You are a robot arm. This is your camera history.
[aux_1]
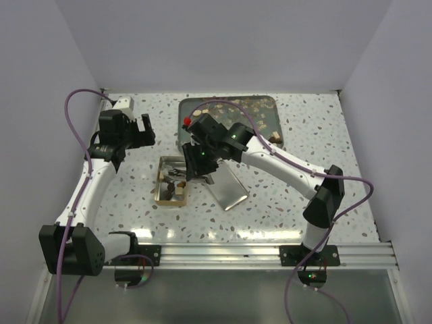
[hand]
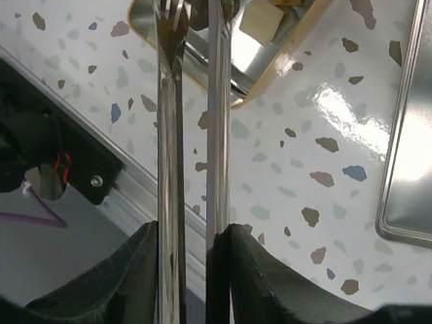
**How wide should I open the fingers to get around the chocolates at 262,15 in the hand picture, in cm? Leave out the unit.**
2.8

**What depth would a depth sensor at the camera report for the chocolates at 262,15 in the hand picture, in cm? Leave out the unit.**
27.1

